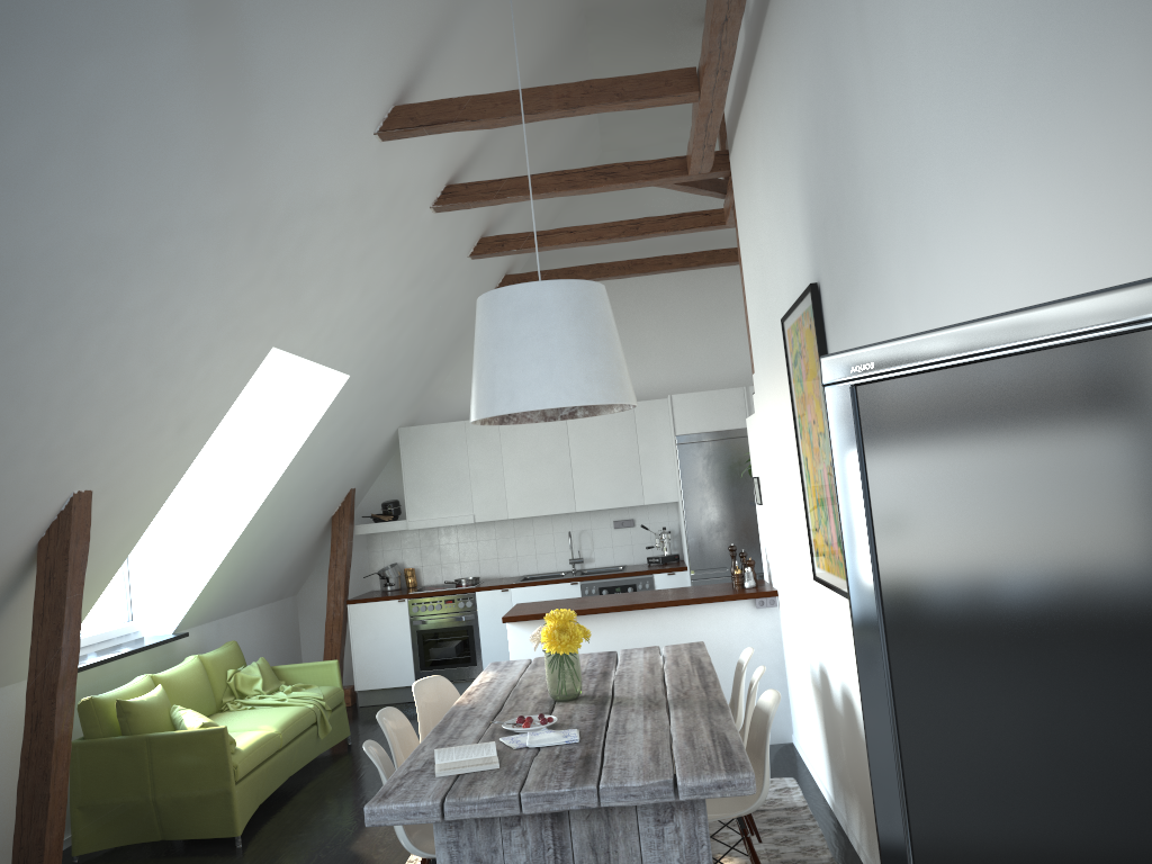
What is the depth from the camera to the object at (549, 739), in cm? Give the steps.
Opposite edges: (526, 739), (579, 737)
Actual span across the view ≈ 18.3 cm
Span in the image = √((579 - 526)² + (739 - 737)²) = 53 px
Focal length ≈ 1000 px
Depth = focal length × actual span / span in the image = 1000 × 18.3 / 53 = 345.3 cm
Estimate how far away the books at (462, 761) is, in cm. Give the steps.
Opposite edges: (435, 763), (497, 754)
Actual span across the view ≈ 20.6 cm
Span in the image = √((497 - 435)² + (763 - 754)²) = 63 px
Depth = focal length × actual span / span in the image = 1000 × 20.6 / 63 = 327.0 cm
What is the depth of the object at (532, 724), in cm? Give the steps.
Opposite edges: (501, 726), (557, 719)
Actual span across the view ≈ 20.7 cm
Span in the image = √((557 - 501)² + (726 - 719)²) = 56 px
Depth = focal length × actual span / span in the image = 1000 × 20.7 / 56 = 369.6 cm
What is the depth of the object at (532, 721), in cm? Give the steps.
Opposite edges: (507, 724), (555, 718)
Actual span across the view ≈ 17.7 cm
Span in the image = √((555 - 507)² + (724 - 718)²) = 48 px
Depth = focal length × actual span / span in the image = 1000 × 17.7 / 48 = 368.8 cm
